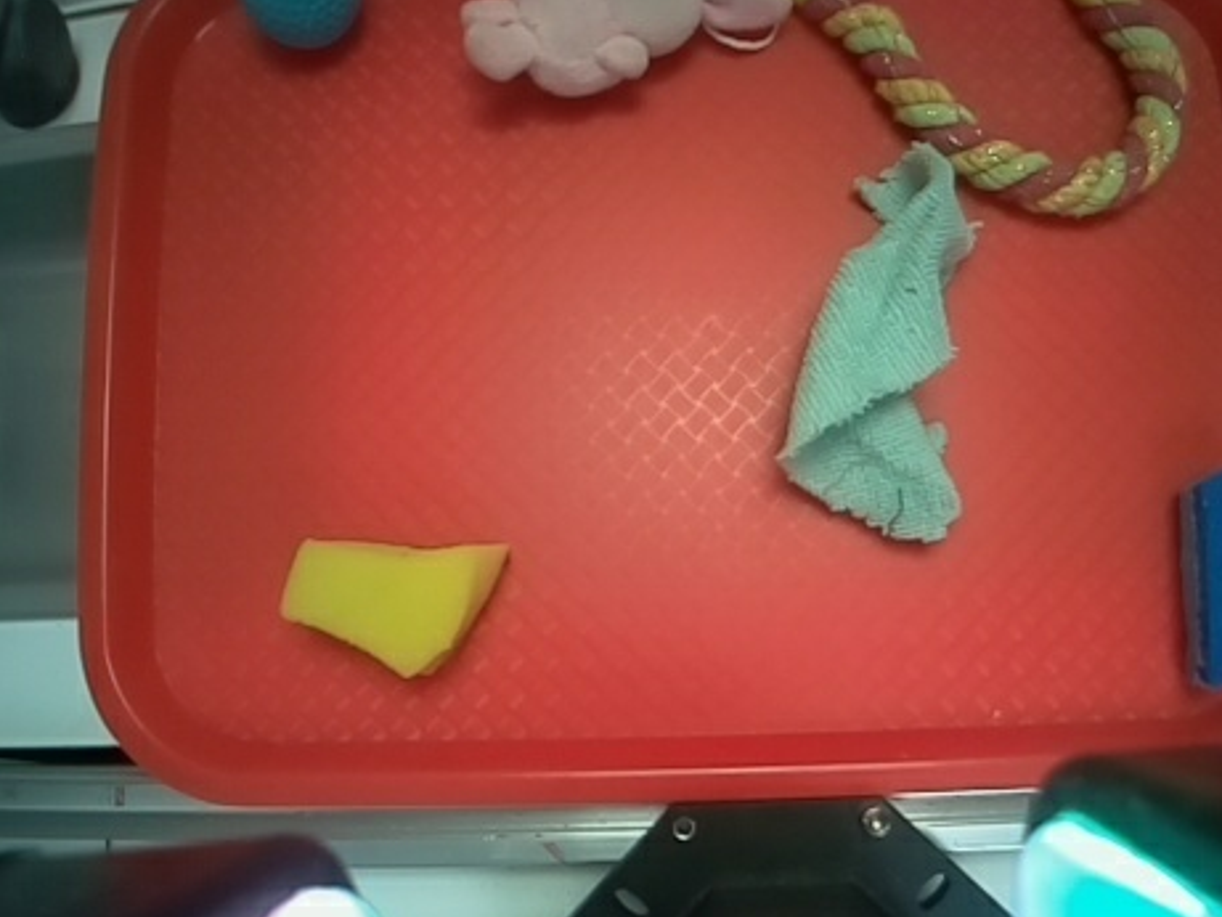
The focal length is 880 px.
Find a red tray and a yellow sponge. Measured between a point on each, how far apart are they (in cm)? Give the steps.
Red tray: pixel (571, 724), depth ≈ 27.4 cm
Yellow sponge: pixel (396, 600), depth ≈ 25.6 cm
Difference across the image ≈ 6.3 cm
Depth difference = 27.4 − 25.6 = 1.8 cm
Total distance = √(difference across the image² + depth difference²) = √(6.3² + 1.8²) = 6.6 cm
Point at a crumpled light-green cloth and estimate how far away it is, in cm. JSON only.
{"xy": [881, 369], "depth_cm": 23.8}
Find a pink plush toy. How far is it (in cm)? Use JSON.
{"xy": [595, 19], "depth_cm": 25.7}
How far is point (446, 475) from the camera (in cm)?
27.7
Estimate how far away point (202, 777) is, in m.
0.26
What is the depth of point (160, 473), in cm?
27.6
